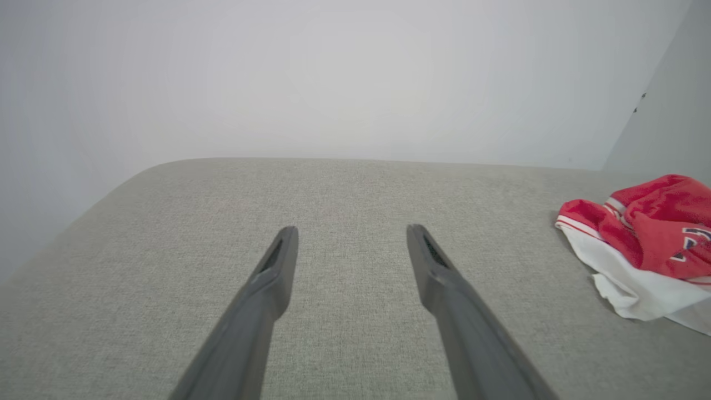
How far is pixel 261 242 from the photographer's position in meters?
0.274

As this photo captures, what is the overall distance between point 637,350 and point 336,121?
52.0cm

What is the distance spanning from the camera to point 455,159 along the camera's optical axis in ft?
2.071

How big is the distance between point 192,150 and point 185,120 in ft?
0.207

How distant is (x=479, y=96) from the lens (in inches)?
22.03

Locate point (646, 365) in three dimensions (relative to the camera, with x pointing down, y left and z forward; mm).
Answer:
(128, -217, 187)

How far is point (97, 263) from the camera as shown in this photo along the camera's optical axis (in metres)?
0.254

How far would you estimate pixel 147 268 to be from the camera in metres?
0.247

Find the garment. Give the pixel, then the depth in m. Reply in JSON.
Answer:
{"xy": [650, 245], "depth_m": 0.234}

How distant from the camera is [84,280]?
23.6 centimetres

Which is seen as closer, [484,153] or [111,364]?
[111,364]

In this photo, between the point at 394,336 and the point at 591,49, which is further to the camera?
the point at 591,49

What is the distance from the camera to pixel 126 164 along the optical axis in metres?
0.580

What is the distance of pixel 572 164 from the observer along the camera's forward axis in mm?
669

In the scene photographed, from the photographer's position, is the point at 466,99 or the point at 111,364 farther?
the point at 466,99

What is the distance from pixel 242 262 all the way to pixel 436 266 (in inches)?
8.59

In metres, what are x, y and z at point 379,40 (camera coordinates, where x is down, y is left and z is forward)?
(-0.270, -0.046, 0.485)

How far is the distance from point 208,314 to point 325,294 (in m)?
0.091
